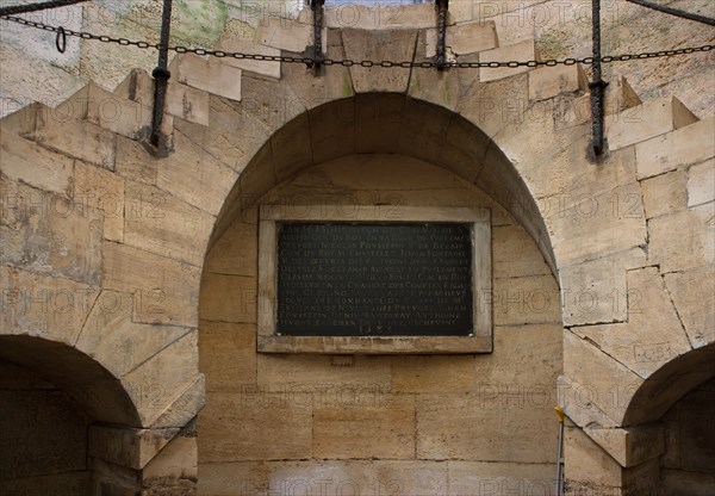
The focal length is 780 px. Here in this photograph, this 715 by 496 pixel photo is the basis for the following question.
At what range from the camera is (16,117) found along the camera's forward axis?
13.0ft

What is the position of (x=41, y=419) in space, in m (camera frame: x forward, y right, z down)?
(4.71, -1.90, 1.03)

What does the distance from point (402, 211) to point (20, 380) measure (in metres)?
2.80

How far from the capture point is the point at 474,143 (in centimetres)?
536

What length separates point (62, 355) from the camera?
4.18 m

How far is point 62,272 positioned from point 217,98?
156 centimetres

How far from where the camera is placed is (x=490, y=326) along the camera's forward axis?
561cm

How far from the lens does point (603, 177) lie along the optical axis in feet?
15.0

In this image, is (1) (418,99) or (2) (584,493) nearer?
(2) (584,493)

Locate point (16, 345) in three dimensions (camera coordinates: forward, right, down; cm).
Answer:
(407, -177, 50)

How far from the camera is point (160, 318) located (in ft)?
14.4

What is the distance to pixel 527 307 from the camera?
5.61 meters

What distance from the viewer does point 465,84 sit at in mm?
5215

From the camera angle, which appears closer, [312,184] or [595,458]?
[595,458]

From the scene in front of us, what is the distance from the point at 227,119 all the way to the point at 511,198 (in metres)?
2.03

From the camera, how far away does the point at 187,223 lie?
4629mm

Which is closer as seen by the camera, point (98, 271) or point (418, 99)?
point (98, 271)

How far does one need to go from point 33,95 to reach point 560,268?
3808 mm

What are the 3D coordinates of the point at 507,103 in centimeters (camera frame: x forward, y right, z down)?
(511, 97, -94)

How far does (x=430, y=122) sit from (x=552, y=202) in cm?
111

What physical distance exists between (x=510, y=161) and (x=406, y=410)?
1922 millimetres
